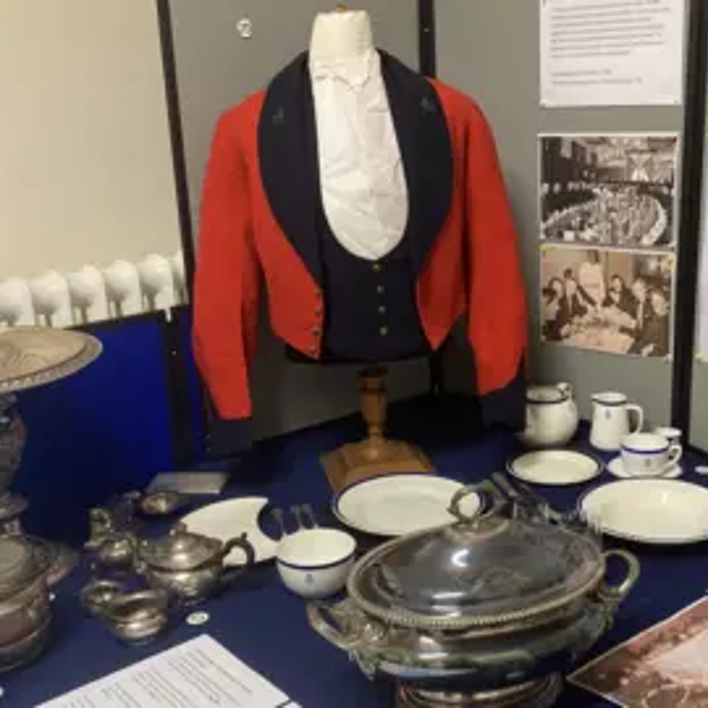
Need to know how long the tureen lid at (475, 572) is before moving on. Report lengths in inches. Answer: 12.1 in
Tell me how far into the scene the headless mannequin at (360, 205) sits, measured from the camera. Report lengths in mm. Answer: 2466 mm
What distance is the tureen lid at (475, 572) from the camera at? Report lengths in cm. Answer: 189.9 cm
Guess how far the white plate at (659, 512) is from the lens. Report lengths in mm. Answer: 2428 mm
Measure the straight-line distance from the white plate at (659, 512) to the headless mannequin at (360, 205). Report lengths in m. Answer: 0.667 m
